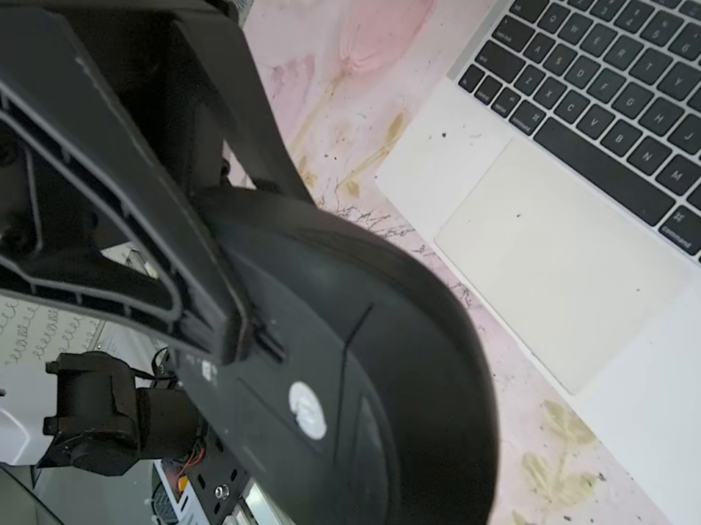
range to the point at (371, 369) (mm) = 74
the point at (45, 182) distance to camera (mm) = 116
farther object (the point at (636, 482) | the point at (45, 152)) = point at (636, 482)
range the point at (371, 369) to the point at (45, 182) (mm) = 91
the point at (73, 236) z-depth (mm) = 126
distance from camera to the point at (630, 308) (mm) = 257
depth to the point at (490, 129) (mm) = 340
the point at (490, 129) → the point at (73, 236) length (mm) = 283
